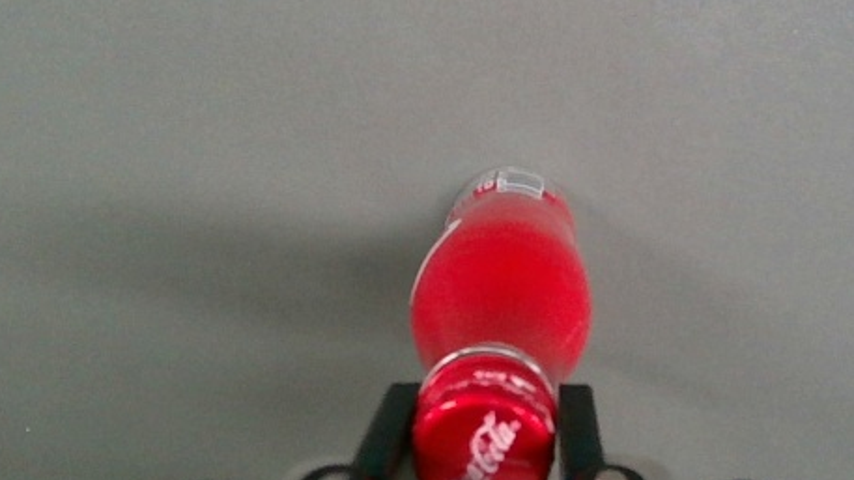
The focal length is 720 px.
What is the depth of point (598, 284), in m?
0.31
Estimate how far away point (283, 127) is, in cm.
29.5
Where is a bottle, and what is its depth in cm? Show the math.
Pixel: (499, 299)
Opposite edges: (415, 343), (585, 343)
Apparent span = 585 - 415 = 170 px
True span ~ 4.3 cm
Distance = focal length * true span / apparent span = 720 * 4.3 / 170 = 18.2 cm
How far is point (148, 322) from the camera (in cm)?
30.7
